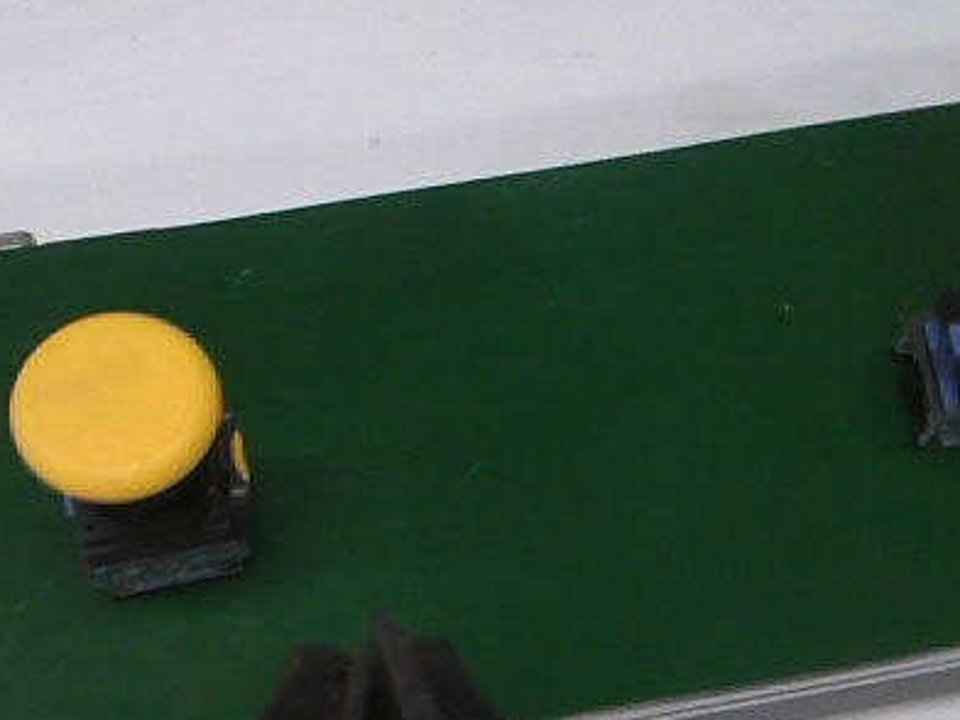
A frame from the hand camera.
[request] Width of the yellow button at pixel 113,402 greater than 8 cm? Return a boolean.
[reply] False
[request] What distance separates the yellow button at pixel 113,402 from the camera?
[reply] In this image, the depth of the yellow button at pixel 113,402 is roughly 23.1 cm.
